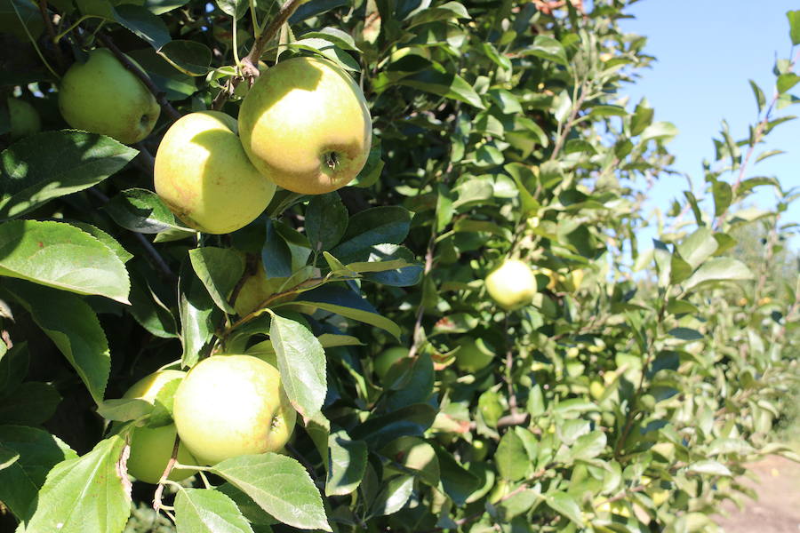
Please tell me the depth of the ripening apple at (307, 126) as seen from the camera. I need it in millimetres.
Approx. 425 mm

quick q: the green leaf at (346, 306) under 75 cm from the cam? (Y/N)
Y

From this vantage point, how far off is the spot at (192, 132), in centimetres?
Approx. 45.4 cm

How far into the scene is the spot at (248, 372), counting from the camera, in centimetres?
Approx. 48.1 cm

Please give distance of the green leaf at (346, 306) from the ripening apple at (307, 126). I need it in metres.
Approx. 0.149 m

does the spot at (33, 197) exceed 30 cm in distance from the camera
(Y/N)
Y

